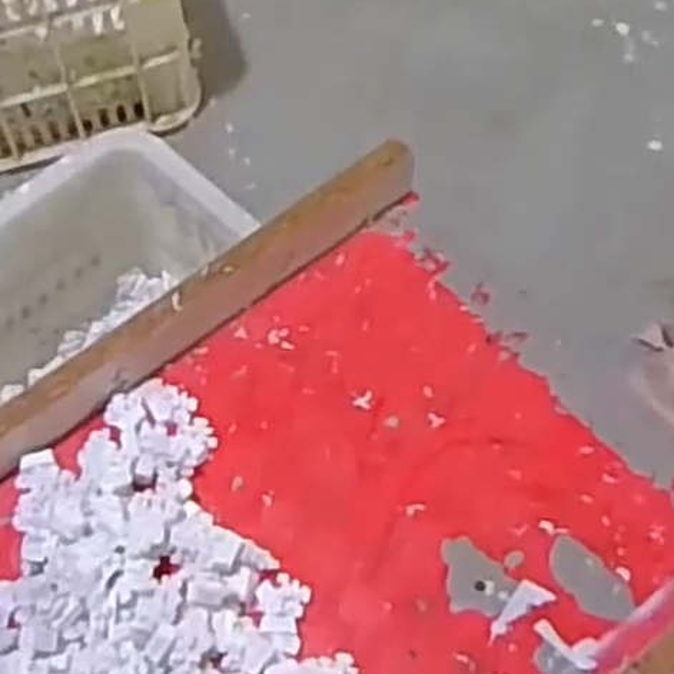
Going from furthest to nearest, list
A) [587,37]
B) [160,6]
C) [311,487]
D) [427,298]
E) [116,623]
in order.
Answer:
1. [587,37]
2. [160,6]
3. [427,298]
4. [311,487]
5. [116,623]

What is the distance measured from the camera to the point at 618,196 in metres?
1.205

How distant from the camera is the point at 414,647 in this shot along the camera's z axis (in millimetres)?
619

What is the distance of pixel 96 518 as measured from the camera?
0.627 meters

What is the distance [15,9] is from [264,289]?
50.0 centimetres

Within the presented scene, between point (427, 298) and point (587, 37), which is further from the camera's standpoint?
point (587, 37)

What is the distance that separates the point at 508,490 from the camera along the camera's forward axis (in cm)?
67.0

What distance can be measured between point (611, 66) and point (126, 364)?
80.9 centimetres

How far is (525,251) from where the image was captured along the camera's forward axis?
116.0 cm

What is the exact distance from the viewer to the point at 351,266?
29.80 inches

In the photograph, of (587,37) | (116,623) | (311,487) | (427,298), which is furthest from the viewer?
(587,37)

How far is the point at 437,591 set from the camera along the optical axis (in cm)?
63.7

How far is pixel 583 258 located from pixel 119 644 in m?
0.737

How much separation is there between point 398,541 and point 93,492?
0.190 meters

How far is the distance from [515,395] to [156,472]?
0.237 meters

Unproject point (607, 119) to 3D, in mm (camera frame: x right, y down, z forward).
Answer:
(303, -242, 1258)

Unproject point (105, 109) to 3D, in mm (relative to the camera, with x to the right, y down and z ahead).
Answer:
(-252, -246, 1175)

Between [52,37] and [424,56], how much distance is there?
443 mm

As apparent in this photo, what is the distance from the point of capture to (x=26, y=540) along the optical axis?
24.66 inches

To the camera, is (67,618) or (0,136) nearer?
(67,618)

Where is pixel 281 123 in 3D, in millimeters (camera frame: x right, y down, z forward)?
(-64, -240, 1239)

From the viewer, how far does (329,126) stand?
4.083ft

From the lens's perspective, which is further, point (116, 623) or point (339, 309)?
point (339, 309)
